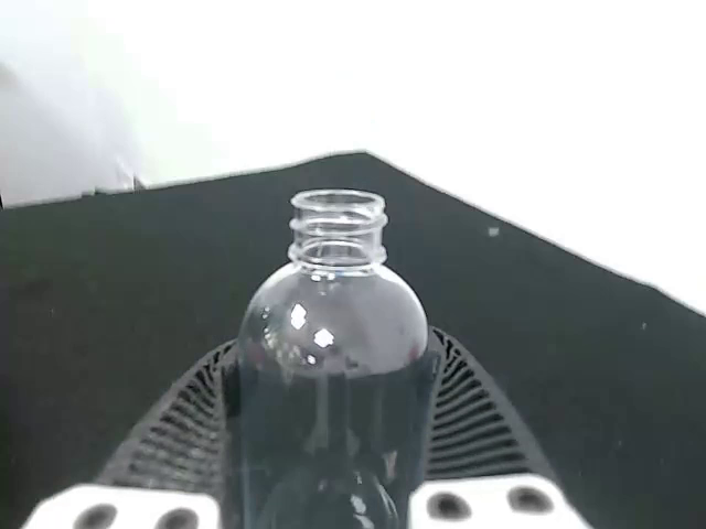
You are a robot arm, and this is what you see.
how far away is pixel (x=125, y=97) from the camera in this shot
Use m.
0.926 m
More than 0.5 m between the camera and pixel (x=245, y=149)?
yes
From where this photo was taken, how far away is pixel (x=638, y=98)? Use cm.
29.8 cm
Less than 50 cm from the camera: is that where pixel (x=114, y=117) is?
no
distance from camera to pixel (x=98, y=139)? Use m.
1.141 m
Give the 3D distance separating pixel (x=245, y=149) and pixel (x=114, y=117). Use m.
0.480 m
